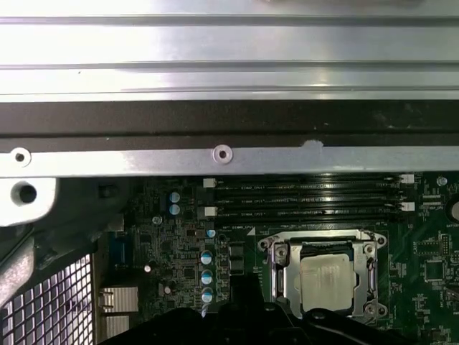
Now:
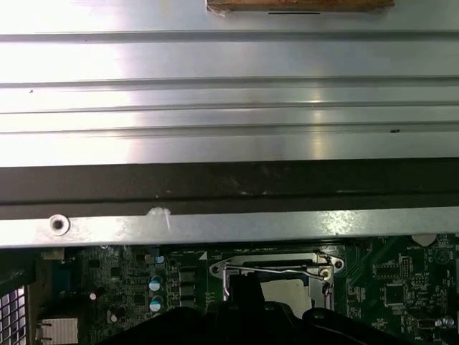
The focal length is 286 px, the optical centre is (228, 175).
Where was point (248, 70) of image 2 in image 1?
[291, 53]
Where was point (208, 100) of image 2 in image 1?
[251, 83]
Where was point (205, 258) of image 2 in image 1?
[253, 233]
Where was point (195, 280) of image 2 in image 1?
[244, 255]
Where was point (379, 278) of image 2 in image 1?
[420, 254]
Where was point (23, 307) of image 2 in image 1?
[89, 274]
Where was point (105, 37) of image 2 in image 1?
[153, 20]
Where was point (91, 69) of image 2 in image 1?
[139, 51]
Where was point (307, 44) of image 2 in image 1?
[348, 29]
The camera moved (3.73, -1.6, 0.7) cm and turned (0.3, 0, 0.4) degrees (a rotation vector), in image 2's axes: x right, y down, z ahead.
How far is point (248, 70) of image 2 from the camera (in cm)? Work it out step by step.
Same point in image 1: (291, 53)
Lens distortion: small
Without the rotation = (291, 53) rotated by (-0.3, 0, -0.4) degrees = (290, 54)
Shift in x = 290 - 248 = 42 px
Pixels from centre = 290 - 228 = 62 px
Depth = (focal length * move right - pixels from centre * move ahead) / shift = (286 * 3.73 - 62 * 0.7) / 42 = (1066.78 - 43.4) / 42 = 1023.38 / 42 = 24.4 cm
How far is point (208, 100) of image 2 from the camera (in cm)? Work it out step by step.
Same point in image 1: (251, 83)
Lens distortion: small
Without the rotation = (251, 83) rotated by (-0.3, 0, -0.4) degrees = (250, 84)
Shift in x = 250 - 208 = 42 px
Pixels from centre = 250 - 228 = 22 px
Depth = (focal length * move right - pixels from centre * move ahead) / shift = (286 * 3.73 - 22 * 0.7) / 42 = (1066.78 - 15.4) / 42 = 1051.38 / 42 = 25.0 cm
